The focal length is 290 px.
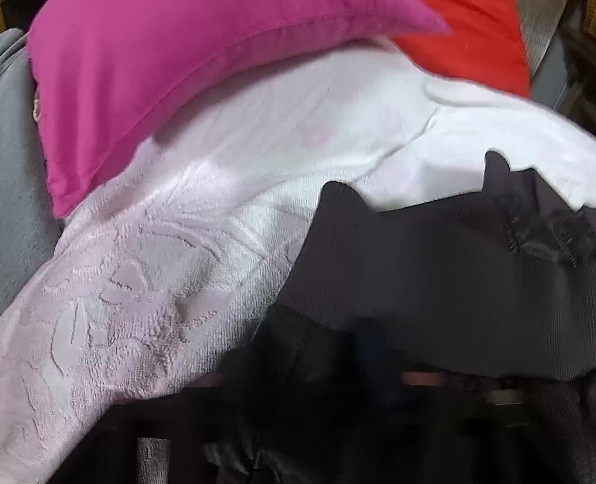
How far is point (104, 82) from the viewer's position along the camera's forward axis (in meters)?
0.099

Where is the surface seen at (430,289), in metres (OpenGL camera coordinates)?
(0.064, -0.023, -0.127)

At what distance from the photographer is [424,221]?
0.151m

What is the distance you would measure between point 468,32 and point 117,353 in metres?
0.671

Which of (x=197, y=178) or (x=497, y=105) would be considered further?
(x=497, y=105)

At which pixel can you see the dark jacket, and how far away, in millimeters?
(470, 269), 133 millimeters

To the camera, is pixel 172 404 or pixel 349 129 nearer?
pixel 172 404

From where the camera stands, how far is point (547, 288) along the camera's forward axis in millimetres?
123

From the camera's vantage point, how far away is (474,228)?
147 mm

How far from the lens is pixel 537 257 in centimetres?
13.5

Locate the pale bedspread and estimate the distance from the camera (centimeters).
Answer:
(159, 269), 17.5 centimeters

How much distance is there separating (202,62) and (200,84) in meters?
0.018

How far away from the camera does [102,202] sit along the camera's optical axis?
0.668 feet

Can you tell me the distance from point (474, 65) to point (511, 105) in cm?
11.8

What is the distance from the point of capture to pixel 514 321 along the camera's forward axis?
11.6 cm

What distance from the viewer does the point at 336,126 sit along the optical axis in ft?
0.782

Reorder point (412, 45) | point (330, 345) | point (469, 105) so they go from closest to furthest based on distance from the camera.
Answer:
point (330, 345) → point (469, 105) → point (412, 45)

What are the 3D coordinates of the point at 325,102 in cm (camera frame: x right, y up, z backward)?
(2.3, 12.4, -23.2)

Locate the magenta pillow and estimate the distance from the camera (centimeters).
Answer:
(196,41), 11.4 centimeters

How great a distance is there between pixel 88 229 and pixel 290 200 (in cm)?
17.8
